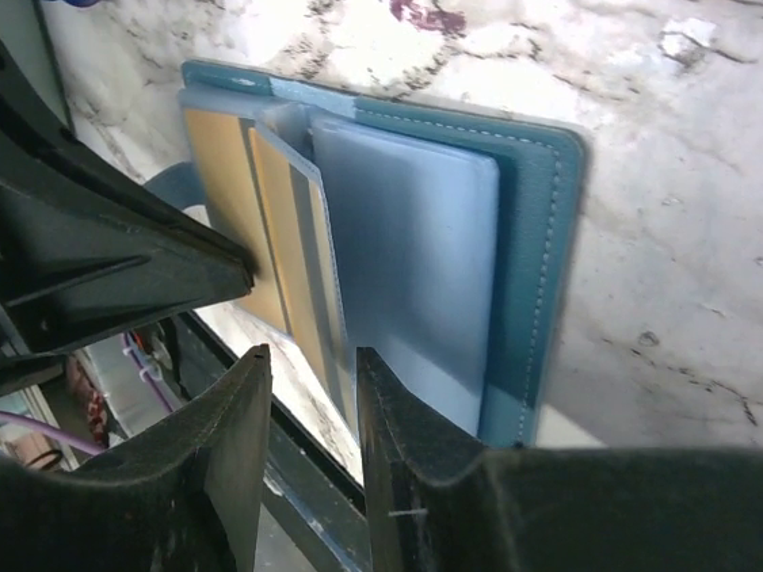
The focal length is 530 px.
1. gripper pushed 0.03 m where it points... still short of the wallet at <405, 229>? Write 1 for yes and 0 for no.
0
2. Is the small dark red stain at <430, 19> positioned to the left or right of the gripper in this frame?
Right.
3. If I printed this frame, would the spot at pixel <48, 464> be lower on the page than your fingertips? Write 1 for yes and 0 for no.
1.
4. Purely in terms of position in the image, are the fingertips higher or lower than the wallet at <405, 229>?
Lower.
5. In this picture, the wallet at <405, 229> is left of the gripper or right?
Right.
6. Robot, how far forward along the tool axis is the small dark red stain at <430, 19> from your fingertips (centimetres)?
~3.7 cm.
